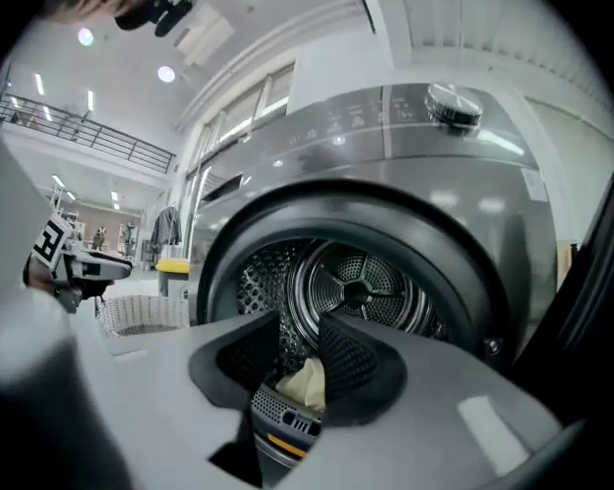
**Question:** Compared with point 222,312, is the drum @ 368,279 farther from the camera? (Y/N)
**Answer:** Y

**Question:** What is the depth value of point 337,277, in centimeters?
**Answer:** 58.6

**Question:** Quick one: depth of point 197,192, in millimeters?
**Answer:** 2670

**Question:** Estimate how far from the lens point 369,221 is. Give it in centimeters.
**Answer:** 11.9

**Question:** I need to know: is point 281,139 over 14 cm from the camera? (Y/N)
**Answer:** Y

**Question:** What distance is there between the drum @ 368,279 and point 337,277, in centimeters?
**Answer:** 11.8

